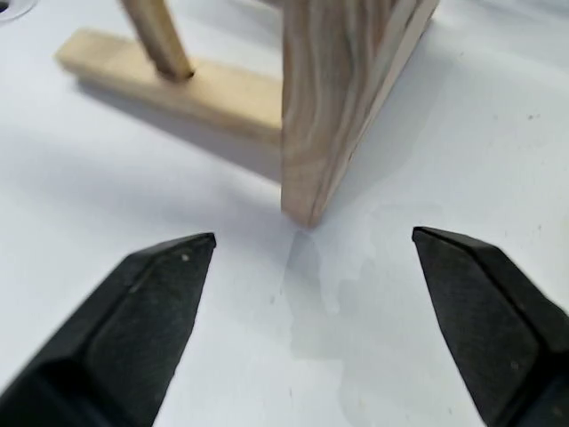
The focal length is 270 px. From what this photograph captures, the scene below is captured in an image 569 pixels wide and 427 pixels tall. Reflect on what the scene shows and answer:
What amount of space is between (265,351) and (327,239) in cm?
7.4

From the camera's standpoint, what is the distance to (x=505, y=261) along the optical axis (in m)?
0.065

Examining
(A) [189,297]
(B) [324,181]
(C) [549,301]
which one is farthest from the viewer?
(B) [324,181]

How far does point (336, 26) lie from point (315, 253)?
11.4 centimetres

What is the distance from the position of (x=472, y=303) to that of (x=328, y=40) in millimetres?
84

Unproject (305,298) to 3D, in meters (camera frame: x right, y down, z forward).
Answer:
(0.008, 0.040, 0.156)

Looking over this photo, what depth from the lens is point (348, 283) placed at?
0.158 meters

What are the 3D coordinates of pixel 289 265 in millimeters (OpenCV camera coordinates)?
(-1, 22, 163)

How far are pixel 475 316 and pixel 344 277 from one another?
0.094 meters

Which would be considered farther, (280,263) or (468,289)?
(280,263)

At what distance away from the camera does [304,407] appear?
5.30 inches

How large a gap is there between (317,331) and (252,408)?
50 millimetres

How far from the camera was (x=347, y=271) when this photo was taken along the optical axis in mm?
160

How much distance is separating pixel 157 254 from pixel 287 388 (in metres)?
0.107

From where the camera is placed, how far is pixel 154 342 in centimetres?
6.4

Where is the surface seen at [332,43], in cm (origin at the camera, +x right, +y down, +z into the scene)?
(1.2, -5.6, 8.1)

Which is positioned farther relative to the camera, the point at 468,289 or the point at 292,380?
the point at 292,380

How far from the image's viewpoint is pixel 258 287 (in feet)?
0.517

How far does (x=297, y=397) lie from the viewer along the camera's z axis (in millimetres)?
137

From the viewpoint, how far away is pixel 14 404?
0.130 ft

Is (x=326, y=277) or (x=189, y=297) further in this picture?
(x=326, y=277)

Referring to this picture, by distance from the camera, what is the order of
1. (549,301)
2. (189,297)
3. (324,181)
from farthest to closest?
1. (324,181)
2. (189,297)
3. (549,301)

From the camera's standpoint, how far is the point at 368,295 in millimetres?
155
